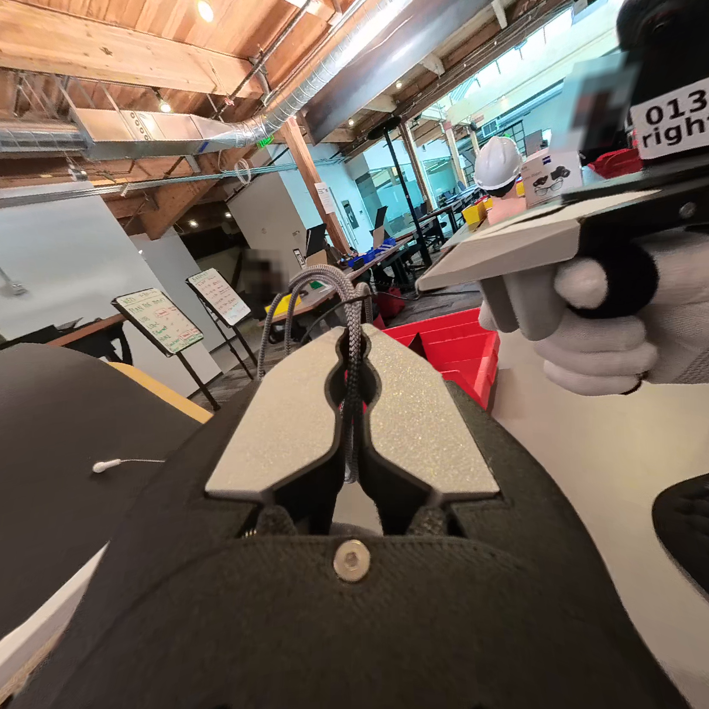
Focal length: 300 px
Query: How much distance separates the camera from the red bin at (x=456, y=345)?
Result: 23.6 inches
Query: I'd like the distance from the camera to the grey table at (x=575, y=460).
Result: 13.1 inches
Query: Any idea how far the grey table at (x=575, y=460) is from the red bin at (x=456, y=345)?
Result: 12.0 inches
